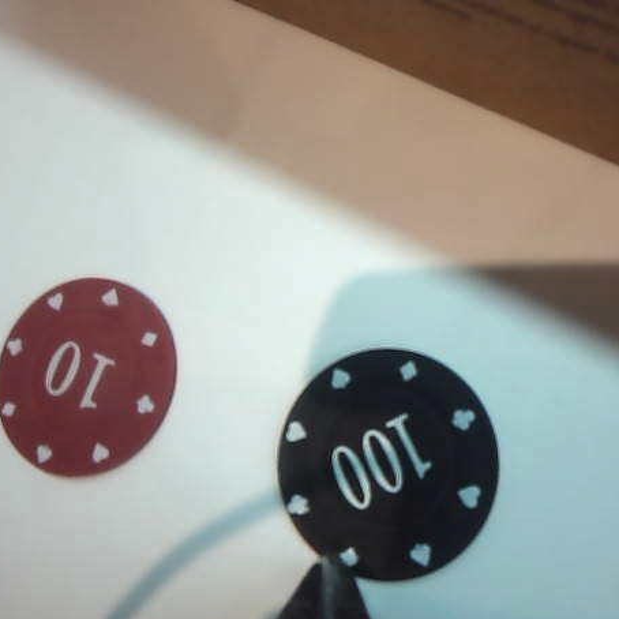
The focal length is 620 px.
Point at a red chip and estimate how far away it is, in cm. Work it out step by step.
Position in the image: (85, 375)
Opposite edges: (85, 278), (85, 476)
Apparent size = 476 − 278 = 198 px
True size ≈ 3.9 cm
Depth = focal length × true size / apparent size = 620 × 3.9 / 198 = 12.2 cm
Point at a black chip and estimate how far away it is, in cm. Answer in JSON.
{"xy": [389, 464], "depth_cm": 10.6}
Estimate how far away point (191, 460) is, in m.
0.115
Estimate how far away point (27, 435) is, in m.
0.123
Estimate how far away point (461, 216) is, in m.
0.111
